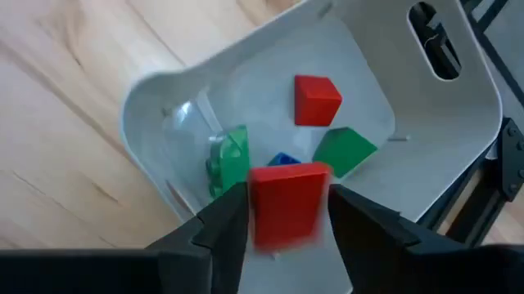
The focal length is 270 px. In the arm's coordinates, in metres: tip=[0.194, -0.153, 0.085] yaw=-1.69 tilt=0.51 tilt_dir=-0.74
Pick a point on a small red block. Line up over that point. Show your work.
Small red block: pixel (317, 95)
Going straight down, the gripper lands at: (291, 193)
Error right in the image ≈ 0.051 m
Error up in the image ≈ 0.062 m
Image right, in the arm's axes = (cos(yaw), sin(yaw)) = (cos(-1.69), sin(-1.69)) = (-0.119, -0.993)
Image up, in the arm's axes = (-sin(yaw), cos(yaw)) = (0.993, -0.119)
Move = error right × image right + error up × image up = 0.051 × (-0.119, -0.993) + 0.062 × (0.993, -0.119) = (0.055, -0.058) m
New position = tip + move = (0.194, -0.153) + (0.055, -0.058) = (0.249, -0.211) m
Length of the move = √(0.055² + (-0.058)²) = 0.080 m
Lined up already (within 0.02 m)? 0.080 ≥ 0.02, so no
